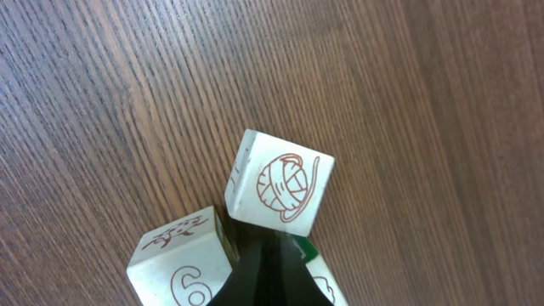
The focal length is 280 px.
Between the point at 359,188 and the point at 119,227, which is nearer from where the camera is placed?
the point at 119,227

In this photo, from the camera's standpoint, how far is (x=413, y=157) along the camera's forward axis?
0.449 feet

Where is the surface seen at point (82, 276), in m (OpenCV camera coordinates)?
(-0.076, 0.049, 0.110)

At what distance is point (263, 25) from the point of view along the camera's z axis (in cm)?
11.4

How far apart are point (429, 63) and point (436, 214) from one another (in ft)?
0.25

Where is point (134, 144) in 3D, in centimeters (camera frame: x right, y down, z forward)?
(-5.4, -0.4, 10.8)

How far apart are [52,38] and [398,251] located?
177 mm

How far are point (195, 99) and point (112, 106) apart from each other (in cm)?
3.1

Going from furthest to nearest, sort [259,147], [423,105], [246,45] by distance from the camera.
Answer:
1. [423,105]
2. [246,45]
3. [259,147]

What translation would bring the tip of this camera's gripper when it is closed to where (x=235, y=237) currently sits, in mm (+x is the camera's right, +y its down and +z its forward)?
(-16, 3, 26)

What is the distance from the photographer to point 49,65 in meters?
0.10

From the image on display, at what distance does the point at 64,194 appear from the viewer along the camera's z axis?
0.10 m

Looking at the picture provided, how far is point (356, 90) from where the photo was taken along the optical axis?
0.13 metres

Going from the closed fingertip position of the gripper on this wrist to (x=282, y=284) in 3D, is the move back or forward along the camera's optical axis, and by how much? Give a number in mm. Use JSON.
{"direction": "back", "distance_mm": 33}

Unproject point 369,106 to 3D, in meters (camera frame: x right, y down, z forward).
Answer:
(0.045, -0.022, 0.128)

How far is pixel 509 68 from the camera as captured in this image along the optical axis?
0.14m

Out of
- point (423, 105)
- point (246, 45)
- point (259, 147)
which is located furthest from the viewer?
point (423, 105)

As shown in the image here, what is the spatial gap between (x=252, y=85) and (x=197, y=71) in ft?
0.07

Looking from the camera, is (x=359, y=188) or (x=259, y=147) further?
(x=359, y=188)

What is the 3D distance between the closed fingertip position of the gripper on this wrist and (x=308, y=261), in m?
0.01

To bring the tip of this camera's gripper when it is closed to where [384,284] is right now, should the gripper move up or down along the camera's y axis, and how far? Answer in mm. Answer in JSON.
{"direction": "down", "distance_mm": 34}

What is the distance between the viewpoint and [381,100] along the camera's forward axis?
129mm

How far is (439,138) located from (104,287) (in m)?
0.17

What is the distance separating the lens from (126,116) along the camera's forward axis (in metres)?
0.11

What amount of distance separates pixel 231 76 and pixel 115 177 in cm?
6.1

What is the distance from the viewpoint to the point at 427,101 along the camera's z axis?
0.14m
